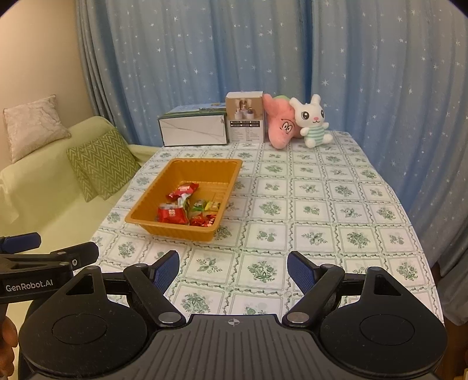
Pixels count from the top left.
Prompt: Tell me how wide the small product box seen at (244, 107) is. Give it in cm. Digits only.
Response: 14.0

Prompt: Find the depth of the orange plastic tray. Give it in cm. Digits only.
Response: 62.1

